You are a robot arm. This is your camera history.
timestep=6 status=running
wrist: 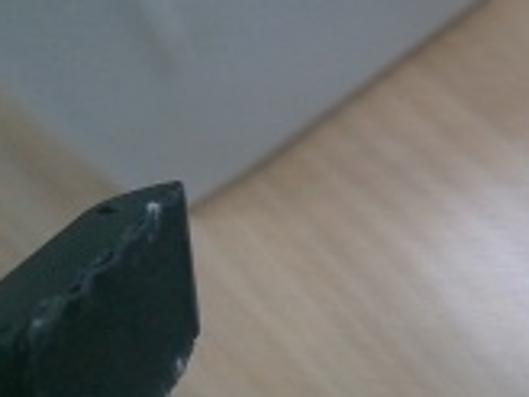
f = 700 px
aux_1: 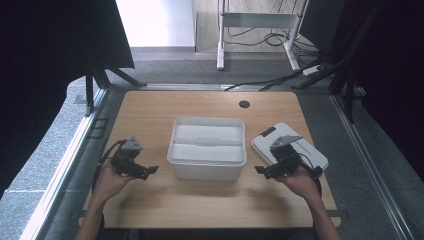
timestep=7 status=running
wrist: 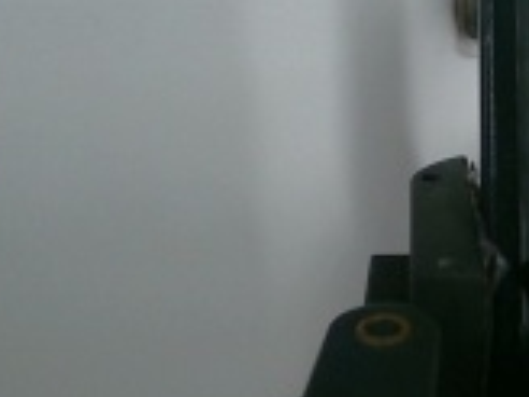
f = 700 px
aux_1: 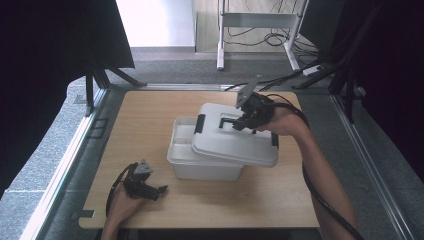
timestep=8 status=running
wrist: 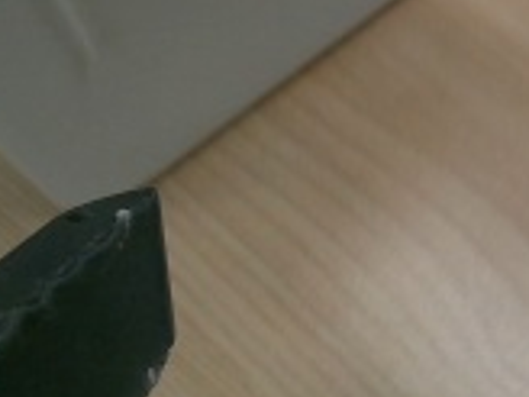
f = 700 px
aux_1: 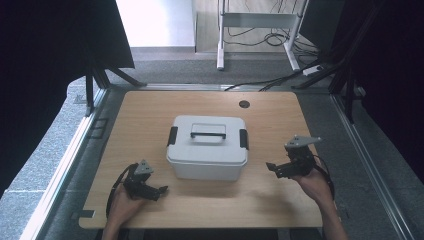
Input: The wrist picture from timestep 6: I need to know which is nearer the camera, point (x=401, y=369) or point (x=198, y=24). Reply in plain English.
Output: Of point (x=401, y=369) and point (x=198, y=24), the camera is closer to point (x=198, y=24).
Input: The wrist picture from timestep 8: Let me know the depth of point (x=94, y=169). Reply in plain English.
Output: Along the camera's viewing axis, point (x=94, y=169) is 20.9 cm out.
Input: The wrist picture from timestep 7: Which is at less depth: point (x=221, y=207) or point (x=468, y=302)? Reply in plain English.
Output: Measured from the camera, the closer of point (x=221, y=207) and point (x=468, y=302) is point (x=468, y=302).
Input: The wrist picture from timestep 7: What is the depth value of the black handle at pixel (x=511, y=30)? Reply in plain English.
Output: The distance between the lens and the black handle at pixel (x=511, y=30) is 8.6 cm.
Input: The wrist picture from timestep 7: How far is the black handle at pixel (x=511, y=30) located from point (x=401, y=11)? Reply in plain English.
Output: From the black handle at pixel (x=511, y=30) to point (x=401, y=11) it is 7.9 cm.
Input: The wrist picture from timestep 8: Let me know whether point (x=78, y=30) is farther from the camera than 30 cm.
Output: nope
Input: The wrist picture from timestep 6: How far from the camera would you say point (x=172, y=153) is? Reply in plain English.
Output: The z-distance from the camera to point (x=172, y=153) is 17.3 cm.
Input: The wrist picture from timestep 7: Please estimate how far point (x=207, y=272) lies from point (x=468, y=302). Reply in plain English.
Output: The vector from point (x=207, y=272) to point (x=468, y=302) has a length of 8.4 cm.
